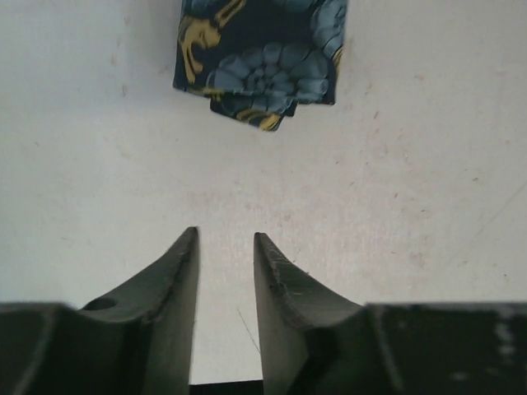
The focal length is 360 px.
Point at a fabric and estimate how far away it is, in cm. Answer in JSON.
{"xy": [258, 45], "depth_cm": 17.5}
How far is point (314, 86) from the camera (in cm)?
18.0
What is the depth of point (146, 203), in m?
0.262
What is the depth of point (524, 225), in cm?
27.4
